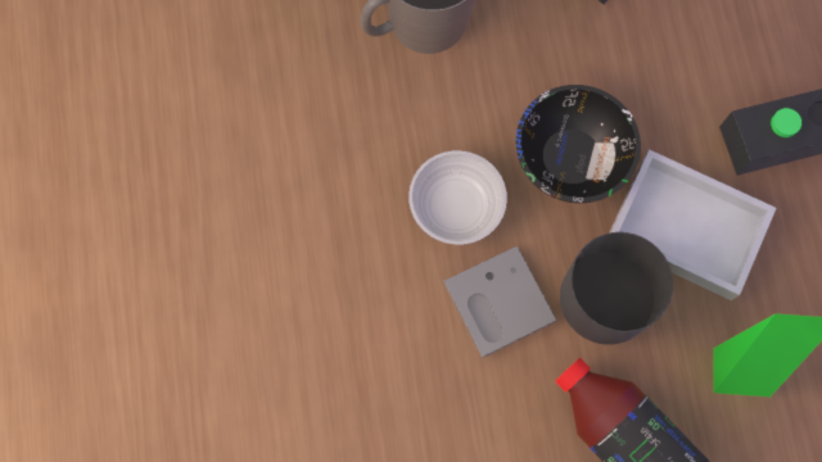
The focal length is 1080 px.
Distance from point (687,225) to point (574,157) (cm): 12
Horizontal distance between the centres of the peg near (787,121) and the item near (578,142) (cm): 19
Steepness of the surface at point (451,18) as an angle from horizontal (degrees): 87
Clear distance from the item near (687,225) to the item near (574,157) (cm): 1
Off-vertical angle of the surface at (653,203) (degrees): 90
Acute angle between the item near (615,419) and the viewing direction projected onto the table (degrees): 46
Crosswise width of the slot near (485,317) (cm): 2
